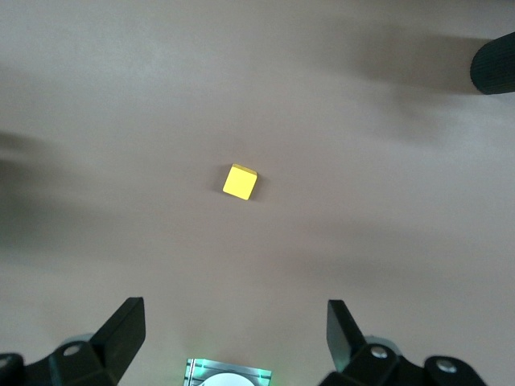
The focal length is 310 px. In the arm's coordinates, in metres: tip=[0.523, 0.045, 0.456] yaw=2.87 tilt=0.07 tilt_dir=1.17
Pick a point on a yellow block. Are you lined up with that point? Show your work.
Yellow block: at (240, 182)
Going straight down, the gripper lands at: (253, 184)
Gap right in the image ≈ -0.024 m
Gap up in the image ≈ 0.004 m
Image right, in the arm's axes = (cos(yaw), sin(yaw)) = (cos(2.87), sin(2.87)) = (-0.963, 0.268)
Image up, in the arm's axes = (-sin(yaw), cos(yaw)) = (-0.268, -0.963)
Move = gap right · image right + gap up · image up = -0.024 · (-0.963, 0.268) + 0.004 · (-0.268, -0.963) = (0.022, -0.010) m
Goal = tip + move = (0.523, 0.045) + (0.022, -0.010) = (0.545, 0.035) m
Distance to move = √(0.022² + (-0.010)²) = 0.024 m
Lined up (within 0.02 m)? 0.024 ≥ 0.02, so no
